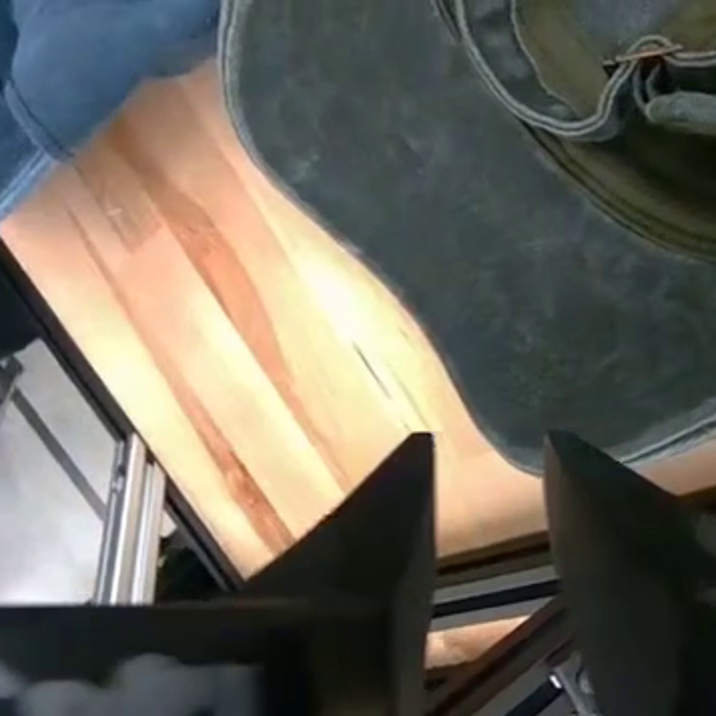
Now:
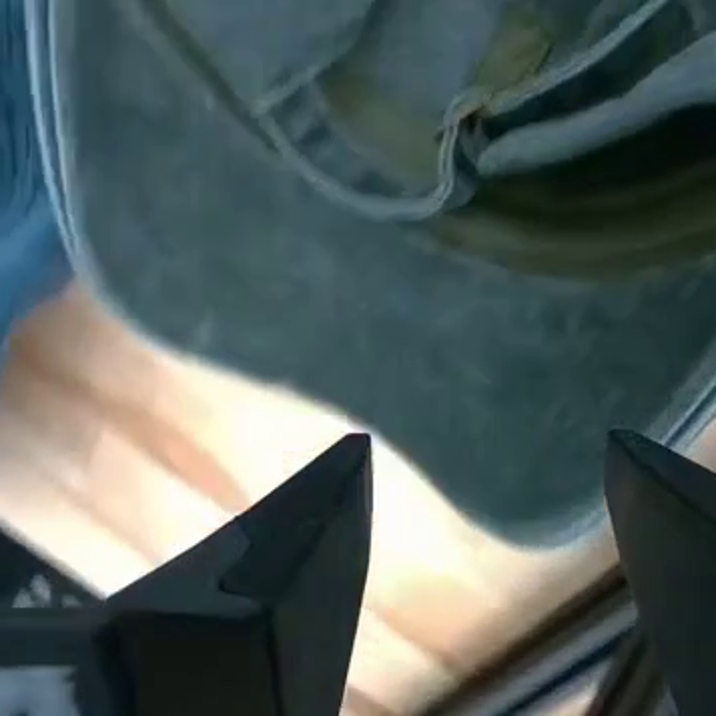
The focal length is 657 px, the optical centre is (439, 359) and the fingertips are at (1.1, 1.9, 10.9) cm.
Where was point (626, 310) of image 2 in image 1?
out of view
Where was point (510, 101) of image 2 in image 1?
[694, 59]
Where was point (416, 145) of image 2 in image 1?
[584, 64]
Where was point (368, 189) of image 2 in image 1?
[518, 92]
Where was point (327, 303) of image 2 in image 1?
[430, 184]
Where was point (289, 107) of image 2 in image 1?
out of view
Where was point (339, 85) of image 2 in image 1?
out of view
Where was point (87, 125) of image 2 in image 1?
out of view
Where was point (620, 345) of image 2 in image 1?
[699, 324]
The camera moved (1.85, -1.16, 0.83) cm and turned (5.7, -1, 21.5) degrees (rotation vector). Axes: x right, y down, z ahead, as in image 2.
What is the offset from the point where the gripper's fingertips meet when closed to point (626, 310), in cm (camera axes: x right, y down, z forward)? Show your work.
Same point in image 1: out of view, so can't triangulate
Depth by eye ≈ 16.6 cm
Right of the camera = (x - centre x) · depth / focal length = (626 - 439) · 16.6 / 657 = 4.7 cm
Down from the camera = (y - centre y) · depth / focal length = (310 - 359) · 16.6 / 657 = -1.2 cm
From the fingertips = (right, down, depth) - fingertips = (4.7, -1.2, 16.6) - (1.1, 1.9, 10.9) = (3.6, -3.1, 5.7) cm
Is that point where the fingertips would close? no
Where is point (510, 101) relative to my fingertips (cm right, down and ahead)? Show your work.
Same point in image 1: (694, 59)
Lens distortion: small
With the camera's turn undone = (694, 59) rotated by (-5.7, 1, -21.5) degrees = (584, 62)
Disparity in x = 584 - 510 = 74 px
Pixels from centre = 584 - 439 = 145 px
Depth = (focal length · move right - pixels from centre · move ahead) / disparity = (657 · 1.85 - 145 · 0.83) / 74 = (1215.45 - 120.35) / 74 = 1095.1 / 74 = 14.8 cm
Right of the camera = (x - centre x) · depth / focal length = (510 - 439) · 14.8 / 657 = 1.6 cm
Down from the camera = (y - centre y) · depth / focal length = (101 - 359) · 14.8 / 657 = -5.8 cm
From the fingertips = (right, down, depth) - fingertips = (1.6, -5.8, 14.8) - (1.1, 1.9, 10.9) = (0.5, -7.7, 3.9) cm
Is that point where the fingertips would close? no
